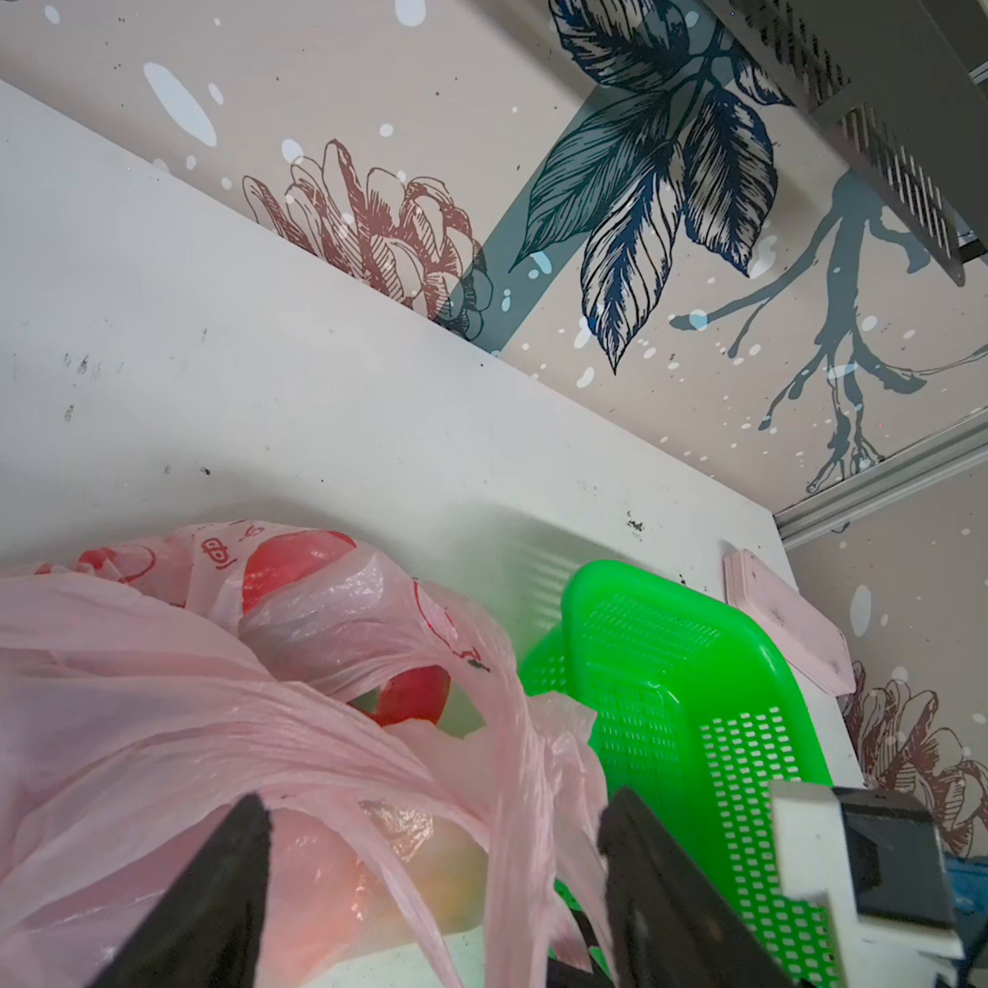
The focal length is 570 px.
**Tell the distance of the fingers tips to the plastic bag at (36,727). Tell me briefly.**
Roughly 176 millimetres.

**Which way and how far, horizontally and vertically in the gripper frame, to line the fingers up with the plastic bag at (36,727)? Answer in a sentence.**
The gripper should go 138 millimetres to the left and 70 millimetres down.

